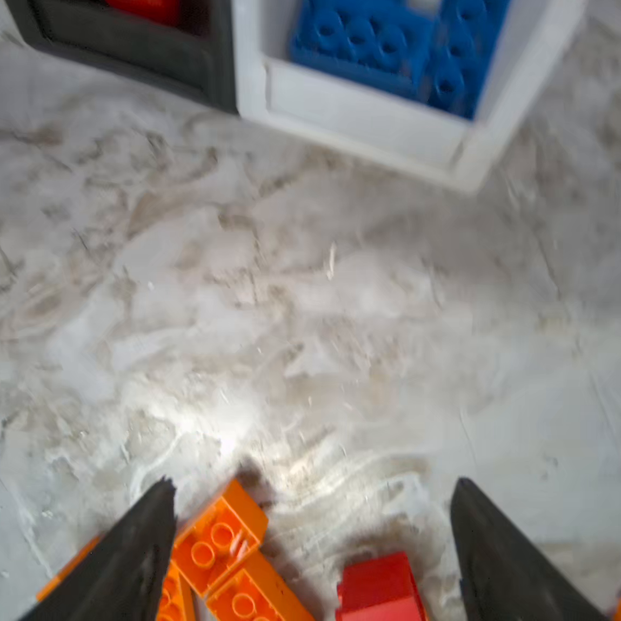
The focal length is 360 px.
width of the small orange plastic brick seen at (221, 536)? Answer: 0.032m
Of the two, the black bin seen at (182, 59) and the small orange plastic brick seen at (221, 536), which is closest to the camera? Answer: the black bin
